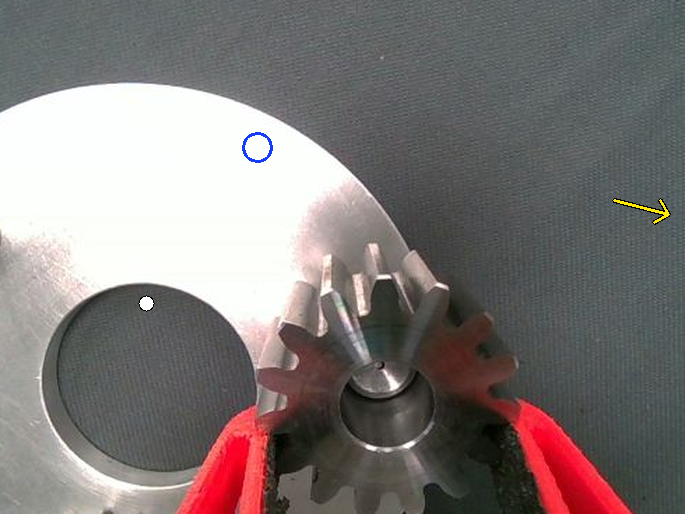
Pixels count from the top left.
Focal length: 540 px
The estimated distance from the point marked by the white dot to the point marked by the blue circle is 4.5 cm.
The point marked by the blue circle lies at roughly 11.6 cm from the camera.
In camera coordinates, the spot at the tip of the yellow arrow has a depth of 12.7 cm.
